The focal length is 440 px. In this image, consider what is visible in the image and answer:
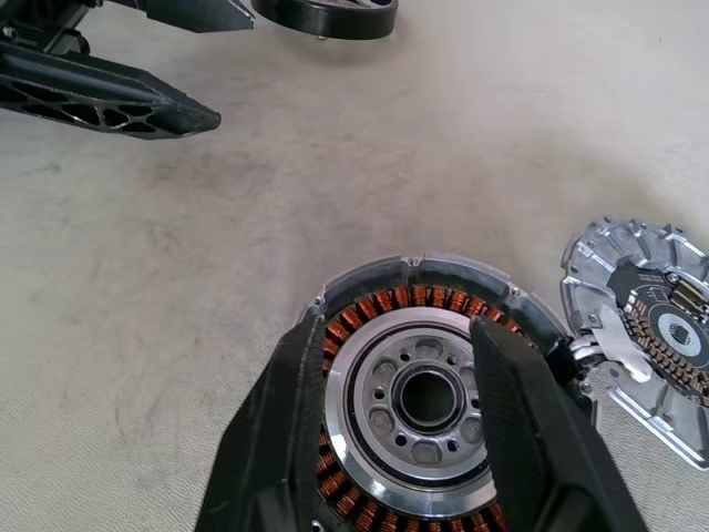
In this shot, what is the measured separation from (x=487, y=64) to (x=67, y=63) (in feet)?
0.66

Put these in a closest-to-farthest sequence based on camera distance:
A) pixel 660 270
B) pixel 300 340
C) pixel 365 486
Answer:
pixel 300 340 < pixel 365 486 < pixel 660 270

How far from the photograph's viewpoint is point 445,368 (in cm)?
11.2

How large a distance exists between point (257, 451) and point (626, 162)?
209mm

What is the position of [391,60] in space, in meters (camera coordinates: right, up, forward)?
(0.024, 0.115, 0.244)

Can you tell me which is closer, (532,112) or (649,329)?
(649,329)

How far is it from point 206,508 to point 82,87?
0.15 m

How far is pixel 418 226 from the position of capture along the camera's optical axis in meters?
0.18

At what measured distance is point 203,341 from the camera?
156mm

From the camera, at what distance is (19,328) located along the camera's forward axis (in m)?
0.16

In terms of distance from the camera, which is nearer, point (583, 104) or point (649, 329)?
point (649, 329)

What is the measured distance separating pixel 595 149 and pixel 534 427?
7.17 inches

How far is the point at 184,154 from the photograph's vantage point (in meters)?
0.20

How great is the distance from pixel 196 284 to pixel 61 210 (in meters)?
0.08

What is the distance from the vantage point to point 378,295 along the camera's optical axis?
121mm

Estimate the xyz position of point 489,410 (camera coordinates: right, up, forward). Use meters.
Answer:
(0.027, -0.028, 0.084)

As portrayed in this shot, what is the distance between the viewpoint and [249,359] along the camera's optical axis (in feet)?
0.50

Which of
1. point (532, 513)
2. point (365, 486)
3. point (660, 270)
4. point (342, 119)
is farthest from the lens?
point (342, 119)

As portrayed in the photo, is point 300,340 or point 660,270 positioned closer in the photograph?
point 300,340

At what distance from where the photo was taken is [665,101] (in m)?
0.22

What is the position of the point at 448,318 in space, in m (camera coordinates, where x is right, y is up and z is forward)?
(0.027, -0.014, 0.117)

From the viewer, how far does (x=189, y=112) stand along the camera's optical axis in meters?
0.17

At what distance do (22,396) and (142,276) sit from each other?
0.06 metres
